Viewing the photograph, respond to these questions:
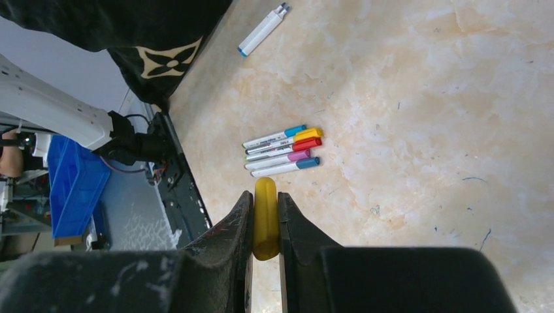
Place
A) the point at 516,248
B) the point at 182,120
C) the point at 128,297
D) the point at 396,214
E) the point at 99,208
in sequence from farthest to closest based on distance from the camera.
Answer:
the point at 99,208 → the point at 182,120 → the point at 396,214 → the point at 516,248 → the point at 128,297

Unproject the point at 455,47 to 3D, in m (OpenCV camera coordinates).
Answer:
(0.175, -0.110, 0.275)

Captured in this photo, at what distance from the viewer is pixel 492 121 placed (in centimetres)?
25.0

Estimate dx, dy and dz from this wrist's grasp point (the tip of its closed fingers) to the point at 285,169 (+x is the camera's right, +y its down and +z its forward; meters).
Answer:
(0.015, -0.005, 0.247)

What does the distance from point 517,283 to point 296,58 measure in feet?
1.153

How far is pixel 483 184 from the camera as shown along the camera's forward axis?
0.822 feet

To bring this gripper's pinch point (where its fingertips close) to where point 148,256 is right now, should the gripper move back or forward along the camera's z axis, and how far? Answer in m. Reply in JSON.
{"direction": "back", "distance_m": 0.115}

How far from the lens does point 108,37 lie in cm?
49.4

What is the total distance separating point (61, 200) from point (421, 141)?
117.0 centimetres

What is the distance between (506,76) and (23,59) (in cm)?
91.5

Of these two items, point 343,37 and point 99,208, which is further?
point 99,208

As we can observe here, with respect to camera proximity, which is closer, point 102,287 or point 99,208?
point 102,287

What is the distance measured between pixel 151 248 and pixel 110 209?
0.297 metres

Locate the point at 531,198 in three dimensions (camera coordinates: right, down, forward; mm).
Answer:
(208, 33, 229)

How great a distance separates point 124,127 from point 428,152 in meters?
0.528

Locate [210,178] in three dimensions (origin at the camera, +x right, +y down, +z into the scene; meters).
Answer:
(-0.124, 0.037, 0.527)

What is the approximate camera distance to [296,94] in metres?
0.405

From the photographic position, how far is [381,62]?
323 millimetres

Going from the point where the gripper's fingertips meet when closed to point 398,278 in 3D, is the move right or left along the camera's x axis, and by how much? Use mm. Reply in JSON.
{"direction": "right", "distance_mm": 18}

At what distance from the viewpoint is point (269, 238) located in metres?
0.115

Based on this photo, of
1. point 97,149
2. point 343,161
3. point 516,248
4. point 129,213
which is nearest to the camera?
point 516,248

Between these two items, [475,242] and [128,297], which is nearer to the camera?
[128,297]

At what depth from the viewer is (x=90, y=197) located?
893 millimetres

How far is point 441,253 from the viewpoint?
0.114 feet

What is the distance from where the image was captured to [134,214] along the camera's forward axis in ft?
2.363

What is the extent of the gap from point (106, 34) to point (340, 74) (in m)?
0.415

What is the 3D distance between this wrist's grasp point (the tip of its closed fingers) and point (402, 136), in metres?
0.211
